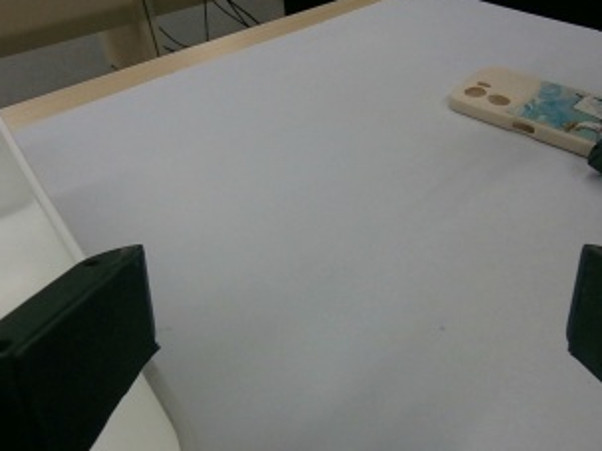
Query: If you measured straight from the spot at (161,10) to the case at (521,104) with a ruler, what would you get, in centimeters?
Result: The straight-line distance between the spot at (161,10) and the case at (521,104) is 160.2 centimeters.
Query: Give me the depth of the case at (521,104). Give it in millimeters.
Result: In camera coordinates, the case at (521,104) has a depth of 346 millimeters.
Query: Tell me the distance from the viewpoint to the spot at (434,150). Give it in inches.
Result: The distance from the camera to the spot at (434,150) is 12.7 inches.
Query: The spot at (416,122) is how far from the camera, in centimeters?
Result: Seen from the camera, the spot at (416,122) lies at a depth of 35.3 centimeters.
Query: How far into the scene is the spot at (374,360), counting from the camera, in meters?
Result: The spot at (374,360) appears at a camera distance of 0.201 meters.
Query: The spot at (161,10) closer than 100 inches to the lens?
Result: Yes.
